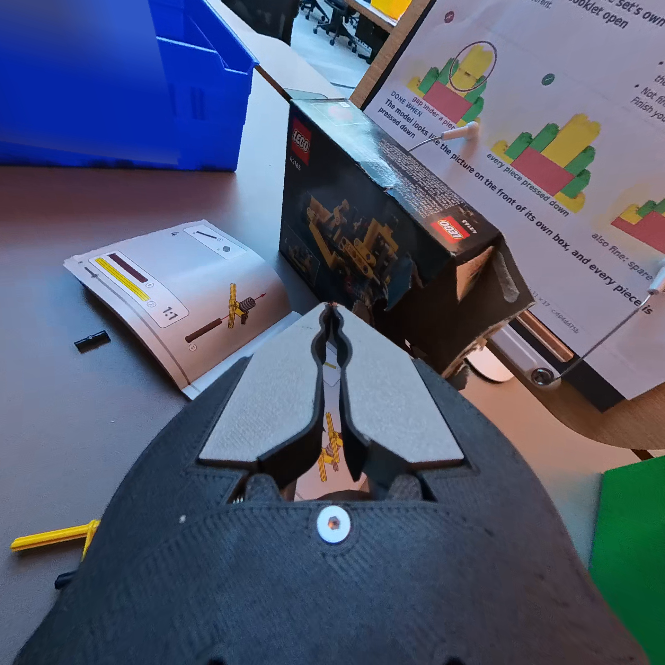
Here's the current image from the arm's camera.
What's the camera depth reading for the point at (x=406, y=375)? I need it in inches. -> 3.5 inches
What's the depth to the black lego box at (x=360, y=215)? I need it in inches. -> 6.5 inches
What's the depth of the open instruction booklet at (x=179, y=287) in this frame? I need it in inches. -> 7.0 inches
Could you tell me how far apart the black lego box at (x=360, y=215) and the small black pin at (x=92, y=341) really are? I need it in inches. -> 7.0 inches
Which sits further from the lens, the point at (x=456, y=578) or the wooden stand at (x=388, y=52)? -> The wooden stand at (x=388, y=52)
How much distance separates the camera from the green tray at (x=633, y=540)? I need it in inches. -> 7.2 inches
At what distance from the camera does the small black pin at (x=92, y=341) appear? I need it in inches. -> 6.6 inches
